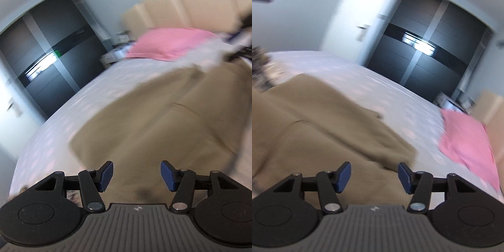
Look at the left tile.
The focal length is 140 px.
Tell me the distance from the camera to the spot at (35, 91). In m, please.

2.07

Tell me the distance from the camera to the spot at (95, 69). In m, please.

2.41

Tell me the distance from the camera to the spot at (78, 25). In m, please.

1.99

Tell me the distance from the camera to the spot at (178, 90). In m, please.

0.40

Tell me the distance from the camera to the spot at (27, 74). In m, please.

1.91

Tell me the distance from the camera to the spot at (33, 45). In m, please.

1.77

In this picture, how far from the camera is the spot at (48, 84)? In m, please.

2.14

